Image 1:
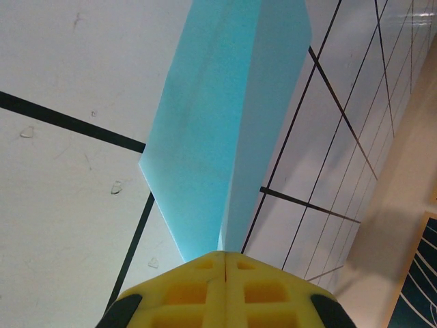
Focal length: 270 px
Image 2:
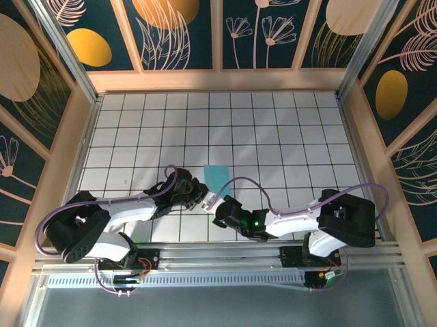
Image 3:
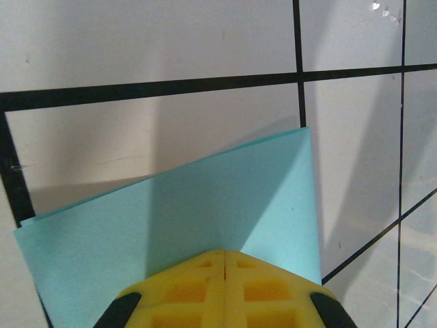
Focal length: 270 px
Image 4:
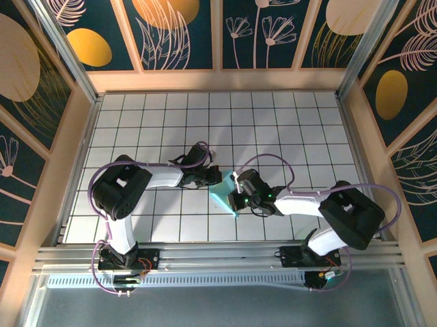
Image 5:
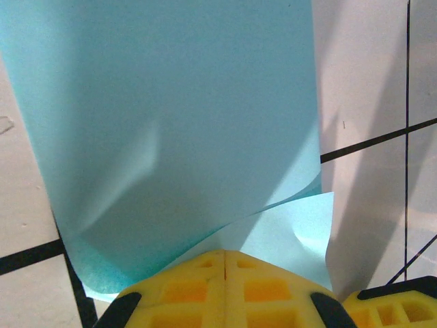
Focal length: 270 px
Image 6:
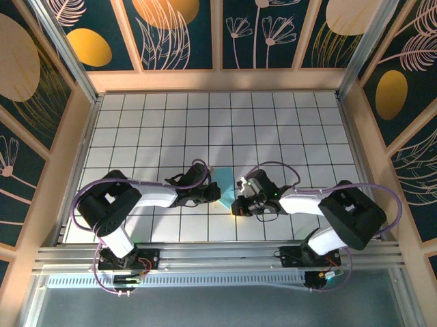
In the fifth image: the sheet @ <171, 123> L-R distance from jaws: left: 1.5 cm
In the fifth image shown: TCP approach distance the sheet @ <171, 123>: 0.8 cm
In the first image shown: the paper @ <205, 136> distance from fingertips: 5.8 cm
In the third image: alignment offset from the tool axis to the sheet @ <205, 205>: left: 0.5 cm, then up: 2.2 cm
